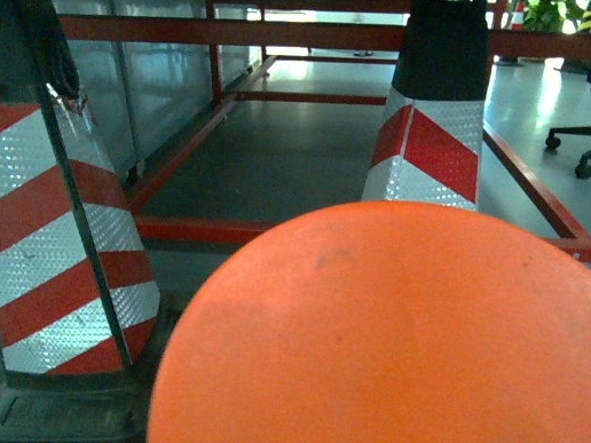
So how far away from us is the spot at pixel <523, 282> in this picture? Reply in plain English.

The spot at pixel <523, 282> has a depth from the camera of 7.5 centimetres.

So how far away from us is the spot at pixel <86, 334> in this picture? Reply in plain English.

The spot at pixel <86, 334> has a depth from the camera of 68.7 centimetres.

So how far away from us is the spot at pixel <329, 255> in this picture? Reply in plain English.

The spot at pixel <329, 255> has a depth from the camera of 8.1 centimetres.

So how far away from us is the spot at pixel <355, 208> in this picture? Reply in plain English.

The spot at pixel <355, 208> has a depth from the camera of 8.9 centimetres.

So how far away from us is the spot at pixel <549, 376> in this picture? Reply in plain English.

The spot at pixel <549, 376> has a depth from the camera of 6.5 centimetres.

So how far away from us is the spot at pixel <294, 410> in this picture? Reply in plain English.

The spot at pixel <294, 410> has a depth from the camera of 6.4 centimetres.

